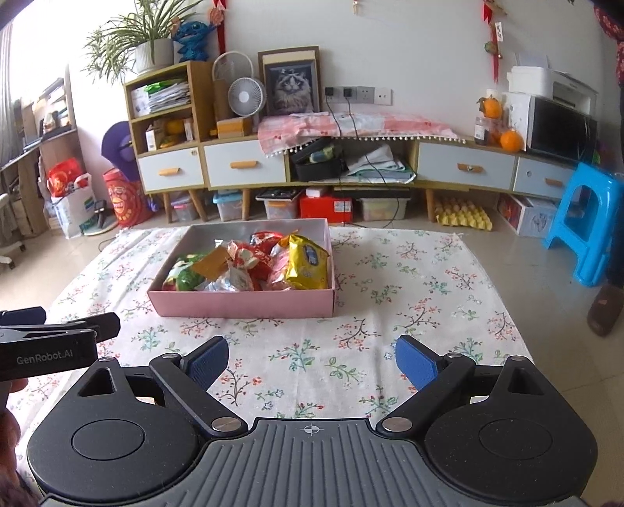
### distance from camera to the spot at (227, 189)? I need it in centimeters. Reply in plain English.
The spot at (227, 189) lies at roughly 126.8 cm from the camera.

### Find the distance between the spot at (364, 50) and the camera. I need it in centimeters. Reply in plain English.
The spot at (364, 50) has a depth from the camera of 101.5 cm.

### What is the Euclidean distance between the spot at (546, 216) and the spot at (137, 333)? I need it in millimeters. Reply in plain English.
The real-world distance between the spot at (546, 216) and the spot at (137, 333) is approximately 1521 mm.

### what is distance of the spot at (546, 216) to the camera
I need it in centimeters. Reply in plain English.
In this image, the depth of the spot at (546, 216) is roughly 101.7 cm.

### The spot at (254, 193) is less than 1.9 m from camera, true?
yes

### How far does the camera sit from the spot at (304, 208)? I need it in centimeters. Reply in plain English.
The distance between the lens and the spot at (304, 208) is 120.4 cm.

